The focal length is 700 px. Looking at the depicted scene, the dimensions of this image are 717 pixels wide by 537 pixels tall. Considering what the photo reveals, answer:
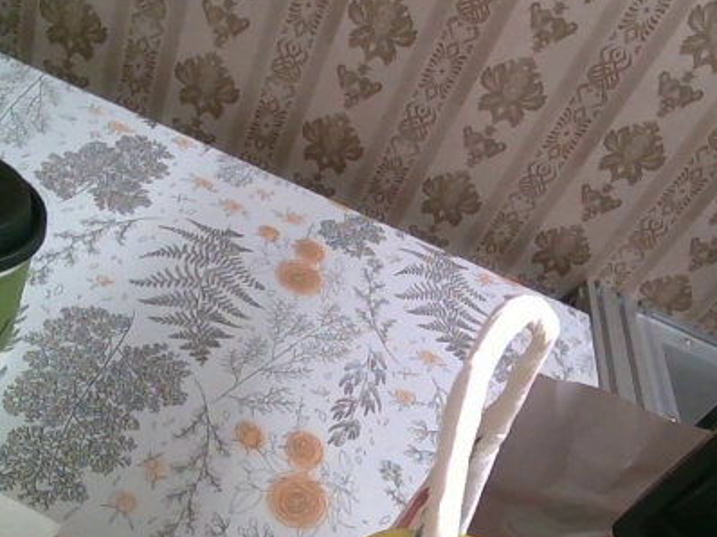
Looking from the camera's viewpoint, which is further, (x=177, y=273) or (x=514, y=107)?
(x=514, y=107)

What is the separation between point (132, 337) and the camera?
49.9 centimetres

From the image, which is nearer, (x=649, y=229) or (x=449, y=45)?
(x=449, y=45)

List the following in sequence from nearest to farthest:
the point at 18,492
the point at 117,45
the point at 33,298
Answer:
the point at 18,492
the point at 33,298
the point at 117,45

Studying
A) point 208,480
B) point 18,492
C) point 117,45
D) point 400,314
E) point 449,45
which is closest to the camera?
point 18,492

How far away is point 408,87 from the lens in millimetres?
710

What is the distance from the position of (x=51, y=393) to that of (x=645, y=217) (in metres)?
0.601

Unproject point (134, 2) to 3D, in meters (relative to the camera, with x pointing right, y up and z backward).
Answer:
(-0.217, 0.258, -0.716)

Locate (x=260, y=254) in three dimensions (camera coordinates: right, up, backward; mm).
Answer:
(-83, 11, -615)

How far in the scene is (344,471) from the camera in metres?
0.479

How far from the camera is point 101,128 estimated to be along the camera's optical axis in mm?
664

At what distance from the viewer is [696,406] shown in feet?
2.330

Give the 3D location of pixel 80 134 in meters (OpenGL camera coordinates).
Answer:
(-0.245, 0.118, -0.646)

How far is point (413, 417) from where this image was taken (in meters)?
0.540

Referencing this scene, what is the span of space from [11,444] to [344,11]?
1.558 feet

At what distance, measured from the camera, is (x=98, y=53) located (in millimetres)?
754

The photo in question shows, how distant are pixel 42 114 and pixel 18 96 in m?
0.030

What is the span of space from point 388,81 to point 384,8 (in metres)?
0.071

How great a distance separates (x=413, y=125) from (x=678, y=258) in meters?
0.333

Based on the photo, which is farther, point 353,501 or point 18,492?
point 353,501

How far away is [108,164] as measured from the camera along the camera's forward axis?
2.063 feet

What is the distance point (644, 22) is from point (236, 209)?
40.9 cm

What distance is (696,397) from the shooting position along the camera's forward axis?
2.367ft
